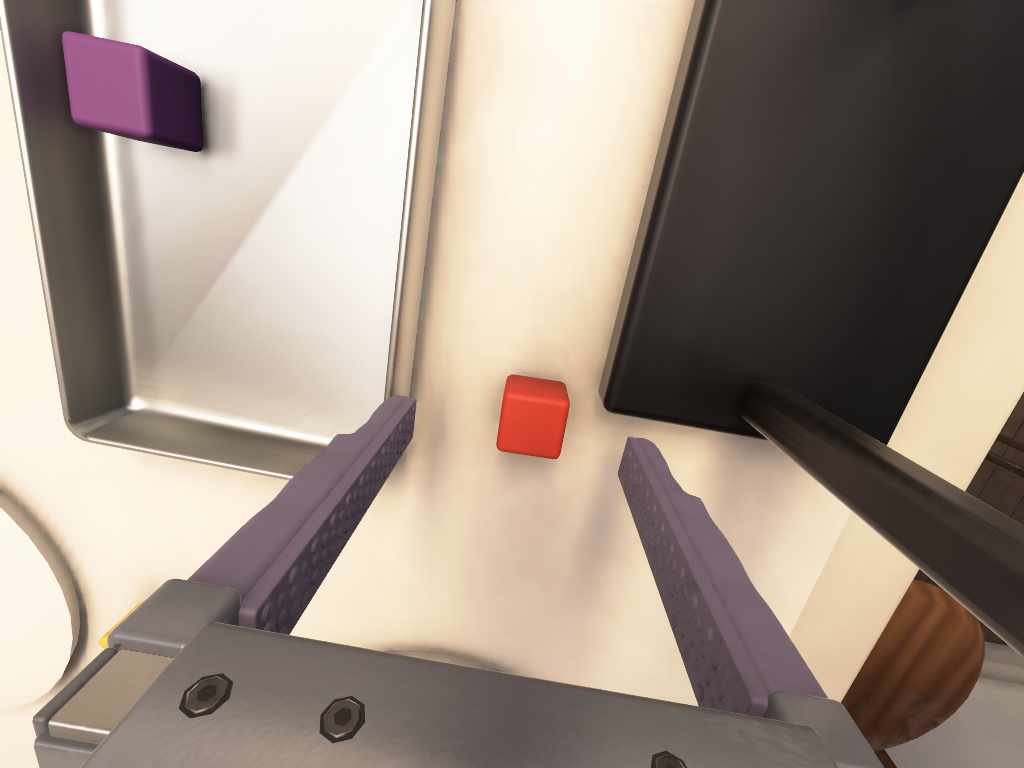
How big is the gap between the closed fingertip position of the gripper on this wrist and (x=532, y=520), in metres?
0.096

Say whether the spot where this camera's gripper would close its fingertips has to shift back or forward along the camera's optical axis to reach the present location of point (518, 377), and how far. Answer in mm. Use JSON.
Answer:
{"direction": "forward", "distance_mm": 43}

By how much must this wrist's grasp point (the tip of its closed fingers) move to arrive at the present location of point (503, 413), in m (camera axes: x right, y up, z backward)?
(-0.006, 0.007, -0.025)

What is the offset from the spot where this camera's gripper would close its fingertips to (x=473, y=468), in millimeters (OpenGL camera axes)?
(-24, -26, -68)

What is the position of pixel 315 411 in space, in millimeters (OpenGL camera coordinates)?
(-102, -14, -224)

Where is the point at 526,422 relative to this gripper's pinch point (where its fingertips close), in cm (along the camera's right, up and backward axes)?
(0.4, 0.3, -2.5)

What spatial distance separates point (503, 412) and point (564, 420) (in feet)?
0.090

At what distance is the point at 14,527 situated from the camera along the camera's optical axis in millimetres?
250

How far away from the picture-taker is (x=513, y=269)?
0.200 metres

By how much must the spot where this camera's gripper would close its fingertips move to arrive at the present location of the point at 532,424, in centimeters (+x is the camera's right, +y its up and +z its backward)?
(0.6, 0.2, -2.5)

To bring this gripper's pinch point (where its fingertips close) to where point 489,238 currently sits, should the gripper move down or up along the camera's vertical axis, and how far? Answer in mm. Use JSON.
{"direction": "up", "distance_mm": 87}

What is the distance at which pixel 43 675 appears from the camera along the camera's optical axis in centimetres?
28.5

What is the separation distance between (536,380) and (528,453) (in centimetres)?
3.6

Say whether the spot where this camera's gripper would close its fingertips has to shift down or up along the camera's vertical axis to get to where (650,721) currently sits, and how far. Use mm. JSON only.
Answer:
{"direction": "down", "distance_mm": 21}

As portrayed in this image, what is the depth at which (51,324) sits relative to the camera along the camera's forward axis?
183 mm

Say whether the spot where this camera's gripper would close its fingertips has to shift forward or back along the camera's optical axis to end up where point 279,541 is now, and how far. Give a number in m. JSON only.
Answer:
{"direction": "back", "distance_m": 0.084}

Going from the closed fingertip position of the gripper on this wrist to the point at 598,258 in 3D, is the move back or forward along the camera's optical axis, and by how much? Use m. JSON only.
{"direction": "forward", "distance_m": 0.030}

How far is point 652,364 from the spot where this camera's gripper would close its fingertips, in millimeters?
67

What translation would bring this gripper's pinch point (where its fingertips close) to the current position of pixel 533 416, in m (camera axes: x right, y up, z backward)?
(0.007, 0.006, -0.024)

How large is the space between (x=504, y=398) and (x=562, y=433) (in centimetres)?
3.1
